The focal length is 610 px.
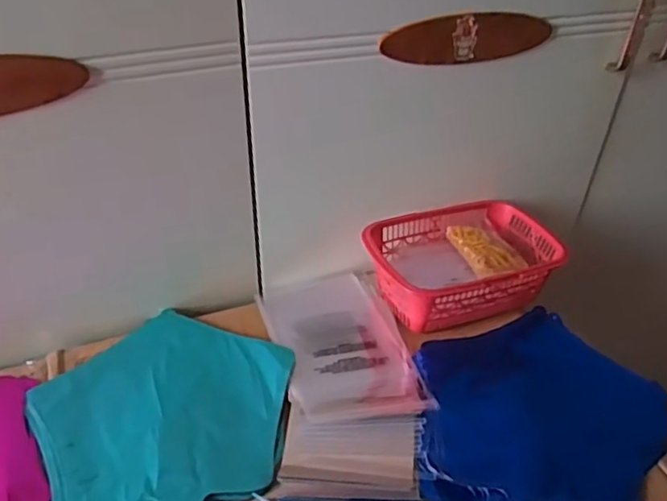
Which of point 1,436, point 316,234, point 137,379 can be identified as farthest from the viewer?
point 316,234

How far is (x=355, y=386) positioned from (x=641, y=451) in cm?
27.7

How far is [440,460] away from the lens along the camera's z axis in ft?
1.777

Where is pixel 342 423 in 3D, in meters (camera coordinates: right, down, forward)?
(0.009, 0.162, 0.569)

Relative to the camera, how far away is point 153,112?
0.706m

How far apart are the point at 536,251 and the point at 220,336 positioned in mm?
387

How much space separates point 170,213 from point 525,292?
0.418 metres

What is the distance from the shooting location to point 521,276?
66.6 centimetres

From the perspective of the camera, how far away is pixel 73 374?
2.035 ft

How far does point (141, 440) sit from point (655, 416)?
484mm

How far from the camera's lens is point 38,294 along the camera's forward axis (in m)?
0.662

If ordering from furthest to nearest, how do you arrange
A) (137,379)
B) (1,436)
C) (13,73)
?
(137,379), (1,436), (13,73)

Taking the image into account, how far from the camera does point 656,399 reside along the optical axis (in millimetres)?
587

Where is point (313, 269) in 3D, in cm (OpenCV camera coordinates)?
(-2.5, 2.4, 77.4)

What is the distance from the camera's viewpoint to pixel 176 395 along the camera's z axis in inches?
23.47

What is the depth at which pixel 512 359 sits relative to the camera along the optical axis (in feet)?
2.162

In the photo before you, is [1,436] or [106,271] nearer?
[1,436]

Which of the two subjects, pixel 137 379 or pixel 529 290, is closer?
pixel 137 379

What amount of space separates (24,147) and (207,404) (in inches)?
12.56

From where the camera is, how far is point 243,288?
2.425 ft

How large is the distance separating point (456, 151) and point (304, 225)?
21.6cm

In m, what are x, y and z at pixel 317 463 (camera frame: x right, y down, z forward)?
(-0.014, 0.187, 0.532)

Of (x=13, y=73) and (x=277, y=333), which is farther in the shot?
(x=277, y=333)
